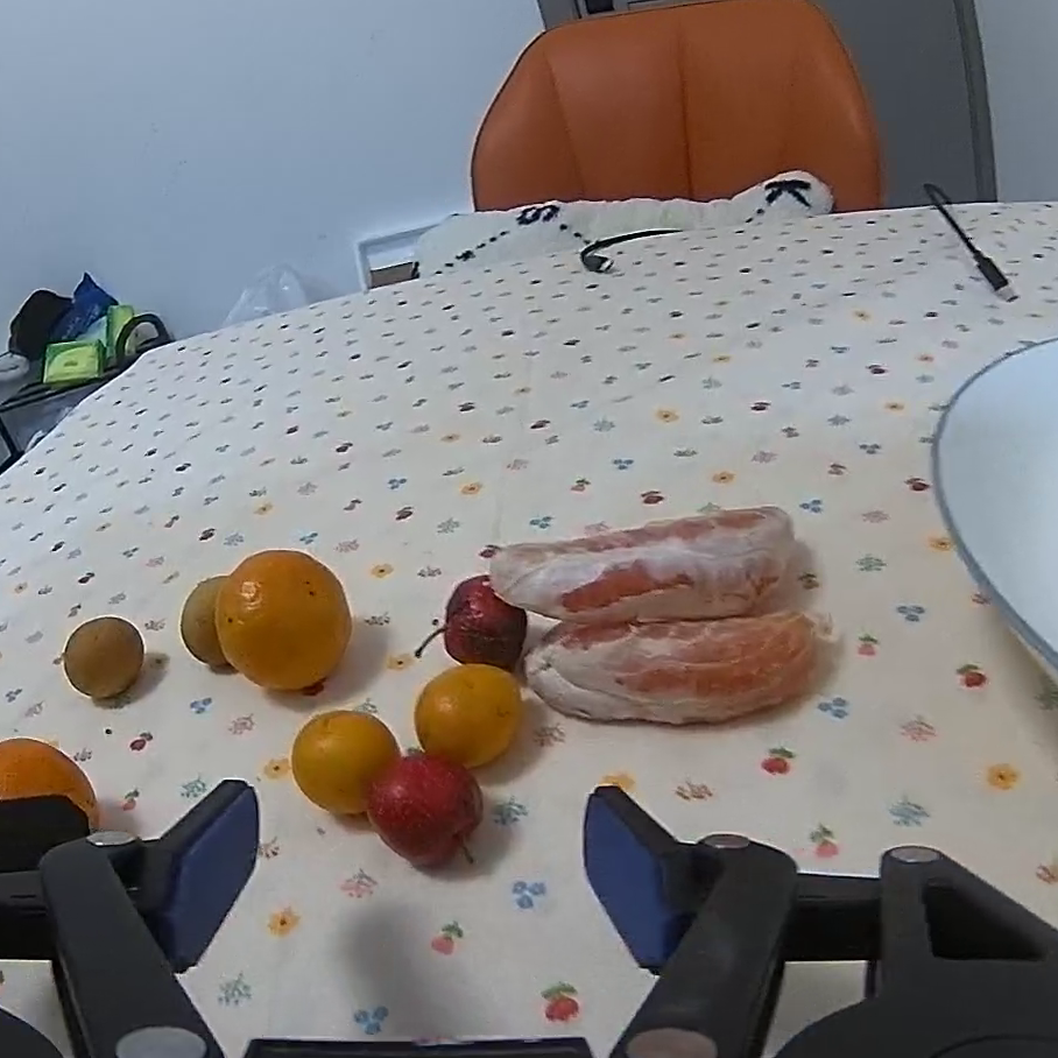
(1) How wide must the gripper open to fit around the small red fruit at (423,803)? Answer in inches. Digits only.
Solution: 0.9
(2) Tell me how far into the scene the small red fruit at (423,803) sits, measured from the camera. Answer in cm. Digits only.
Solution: 17.9
